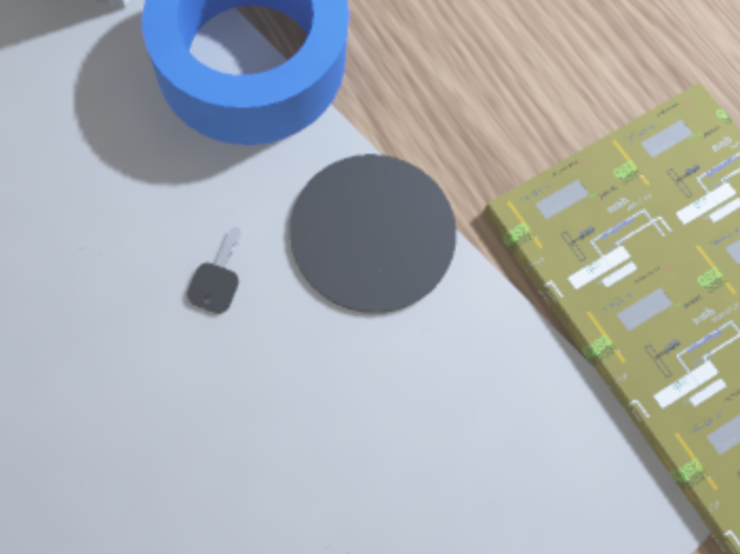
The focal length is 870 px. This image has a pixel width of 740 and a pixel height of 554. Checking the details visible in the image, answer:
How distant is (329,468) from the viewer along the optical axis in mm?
451

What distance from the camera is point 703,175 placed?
1.634ft

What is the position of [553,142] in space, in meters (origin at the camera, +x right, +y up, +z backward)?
(0.106, 0.079, -0.512)

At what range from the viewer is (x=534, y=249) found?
479 mm

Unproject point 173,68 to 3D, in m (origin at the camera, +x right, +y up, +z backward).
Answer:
(-0.106, 0.113, -0.455)

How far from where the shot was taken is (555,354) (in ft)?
1.560

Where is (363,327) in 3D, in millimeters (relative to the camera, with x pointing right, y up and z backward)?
(-4, -27, -472)

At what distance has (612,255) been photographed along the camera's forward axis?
0.481 m

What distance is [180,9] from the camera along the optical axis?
18.56 inches

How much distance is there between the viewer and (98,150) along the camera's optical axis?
490 mm

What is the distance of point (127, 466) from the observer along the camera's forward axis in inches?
17.46

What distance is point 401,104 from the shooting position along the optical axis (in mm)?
513
